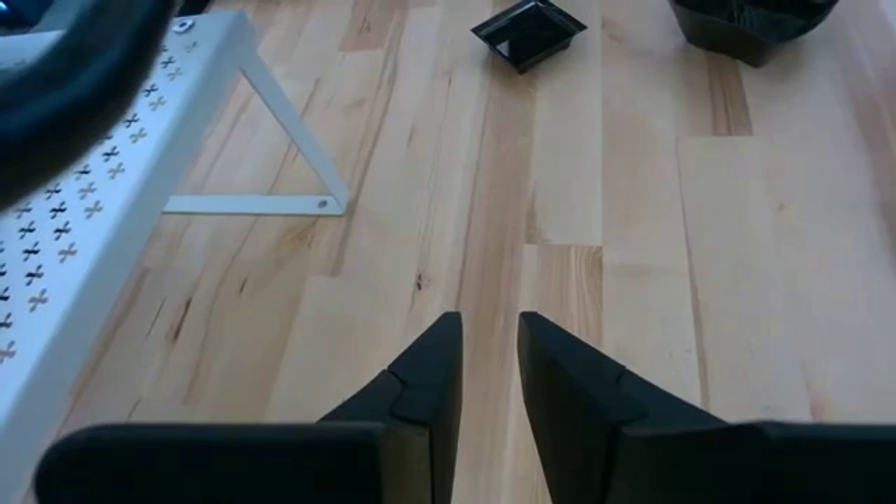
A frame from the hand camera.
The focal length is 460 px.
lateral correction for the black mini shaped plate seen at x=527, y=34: 4.6 centimeters right.
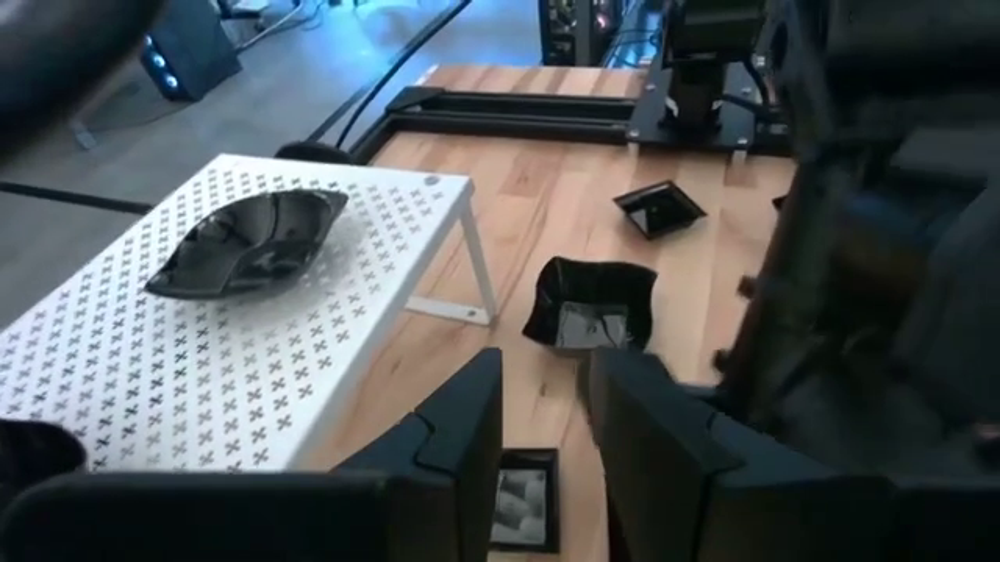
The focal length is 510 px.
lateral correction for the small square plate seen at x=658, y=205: 13.3 centimeters right.
